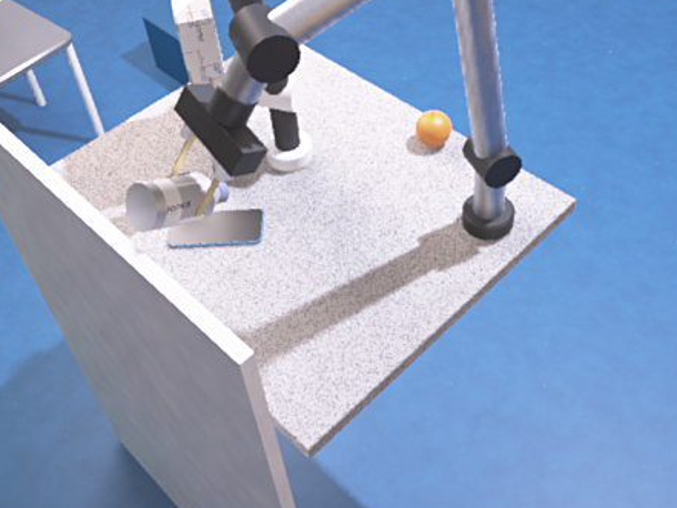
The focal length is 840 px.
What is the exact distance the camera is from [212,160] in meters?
1.50

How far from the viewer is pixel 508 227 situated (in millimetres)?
1368

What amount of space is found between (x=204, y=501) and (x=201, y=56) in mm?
876

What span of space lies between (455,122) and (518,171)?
166.4 centimetres

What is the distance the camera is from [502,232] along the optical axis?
136.6 centimetres

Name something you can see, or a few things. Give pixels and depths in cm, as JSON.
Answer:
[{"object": "phone", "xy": [220, 229], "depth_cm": 143.2}, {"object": "bottle", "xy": [171, 201], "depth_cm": 105.0}]

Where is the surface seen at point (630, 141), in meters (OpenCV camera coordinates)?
(0.974, -0.375, 2.773)

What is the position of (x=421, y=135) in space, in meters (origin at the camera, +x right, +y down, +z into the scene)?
(0.149, -0.214, 1.502)

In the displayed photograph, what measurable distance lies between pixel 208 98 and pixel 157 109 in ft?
2.21

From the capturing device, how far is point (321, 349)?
1.27 metres

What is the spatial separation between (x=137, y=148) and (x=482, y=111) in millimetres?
721

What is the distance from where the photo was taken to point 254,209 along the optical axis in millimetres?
1456

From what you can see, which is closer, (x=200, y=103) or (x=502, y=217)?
(x=200, y=103)

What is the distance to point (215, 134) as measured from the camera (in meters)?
1.01

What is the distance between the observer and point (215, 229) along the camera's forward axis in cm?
143.3

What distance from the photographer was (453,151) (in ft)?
4.99
